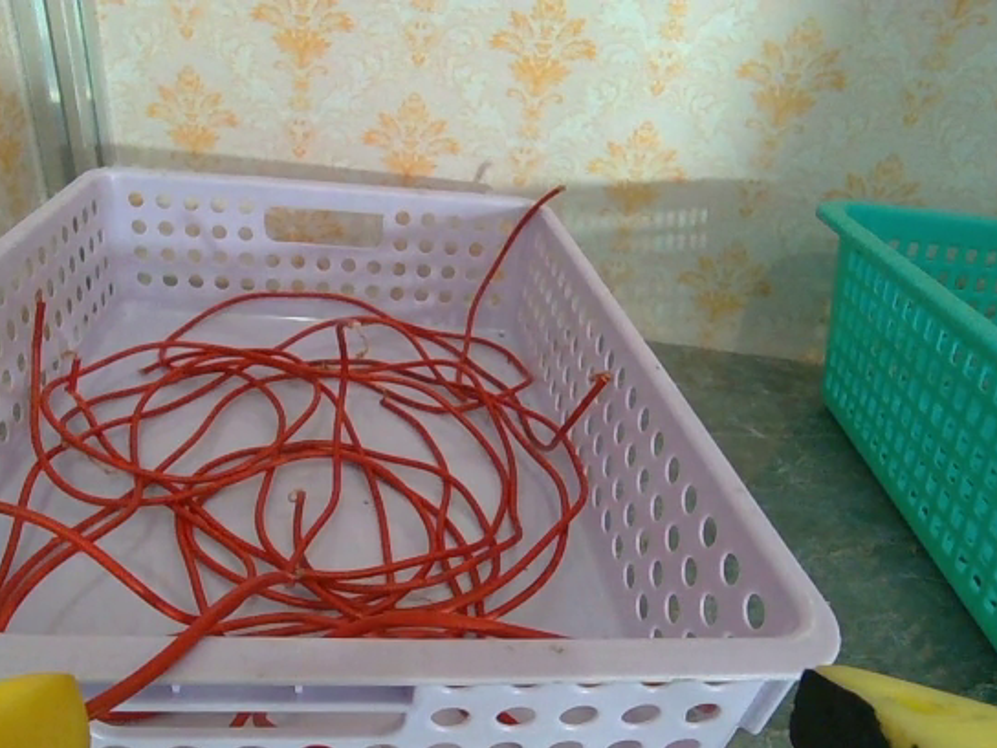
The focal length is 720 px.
Input: how far in front of the tool tip is the white basket located at <688, 615>, along the approach
Use a full sentence.
Output: Along the tool axis, the white basket located at <688, 615> sits beyond the tool tip by 0.097 metres.
Input: gripper axis vs the white basket located at <688, 615>: inside 0.05 metres? Write 1 for yes and 0 for no.
Output: 0
Input: For the next grasp on the teal basket located at <924, 321>, shift left or shift right? Use a full sentence.
Output: For alignment with the teal basket located at <924, 321>, the direction of travel is right.
Input: How far in front of the end effector tip, along its axis, is the teal basket located at <924, 321>? Use a full sentence.
Output: Counting only the direction the gripper points, the teal basket located at <924, 321> is ahead of the jaw tips by 0.220 metres.
